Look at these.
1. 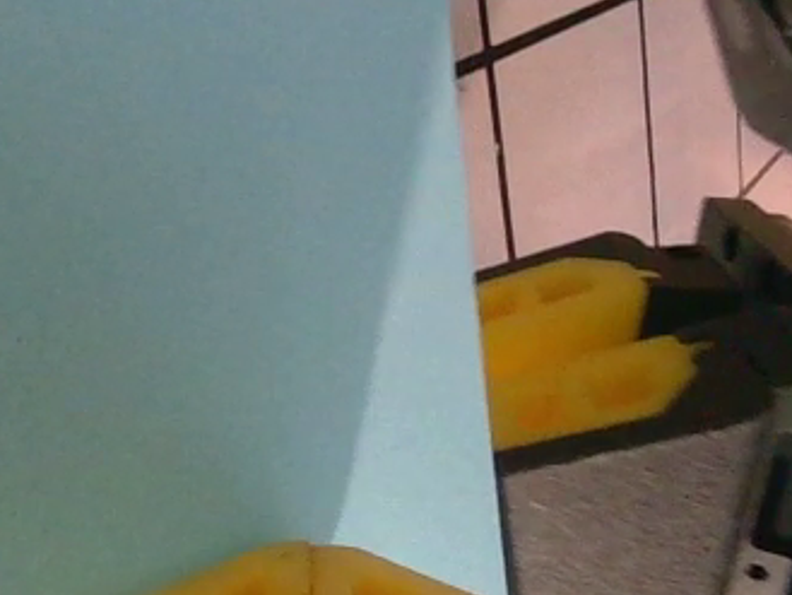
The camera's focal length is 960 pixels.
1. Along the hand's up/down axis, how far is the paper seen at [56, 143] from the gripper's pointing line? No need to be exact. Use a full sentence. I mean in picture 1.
In gripper coordinates, the vertical delta from the gripper's pointing axis to the paper seen at [56, 143] is 45 millimetres up.
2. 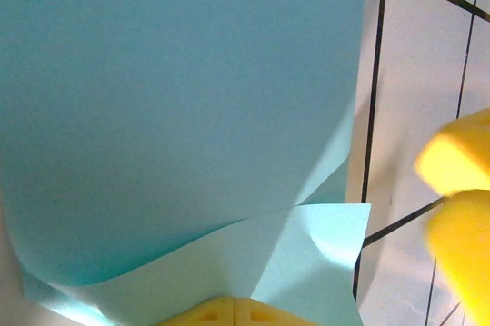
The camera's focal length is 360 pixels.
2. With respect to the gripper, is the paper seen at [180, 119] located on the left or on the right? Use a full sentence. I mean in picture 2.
To center on the paper seen at [180, 119], the arm must translate left.
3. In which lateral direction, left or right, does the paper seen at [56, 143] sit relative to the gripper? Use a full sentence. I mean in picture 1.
For alignment with the paper seen at [56, 143], the direction of travel is left.
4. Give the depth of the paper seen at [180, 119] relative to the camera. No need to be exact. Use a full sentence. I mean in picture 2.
The distance between the lens and the paper seen at [180, 119] is 74 millimetres.
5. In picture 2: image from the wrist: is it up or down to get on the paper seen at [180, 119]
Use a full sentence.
To point straight at the paper seen at [180, 119], the robot's hand shifts in its camera picture up.
